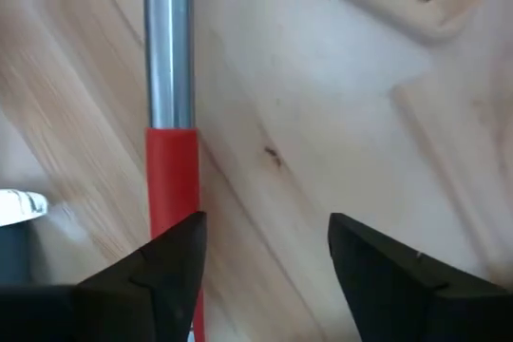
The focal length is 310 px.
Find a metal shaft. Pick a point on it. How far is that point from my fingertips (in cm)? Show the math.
Where the fingertips would meet: at (269, 224), depth ≈ 10.9 cm
Metal shaft: at (168, 13), depth ≈ 11.3 cm
Forward = object depth - fingertip depth = 11.3 - 10.9 = 0.4 cm
Right of the fingertips ≈ -3.7 cm
Down from the fingertips ≈ -7.7 cm
Distance = √(forward² + right² + down²) = √(0.4² + (-3.7)² + (-7.7)²) = 8.6 cm
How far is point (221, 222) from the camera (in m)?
0.148
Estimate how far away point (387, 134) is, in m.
0.130
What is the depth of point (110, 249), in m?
0.159
